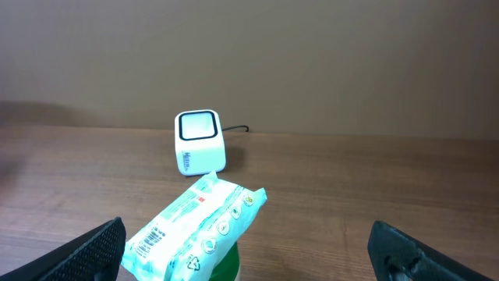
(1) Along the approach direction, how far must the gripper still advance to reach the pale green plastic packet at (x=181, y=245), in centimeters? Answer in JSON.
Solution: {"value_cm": 6.4}
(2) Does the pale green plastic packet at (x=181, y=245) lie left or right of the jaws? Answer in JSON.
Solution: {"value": "left"}
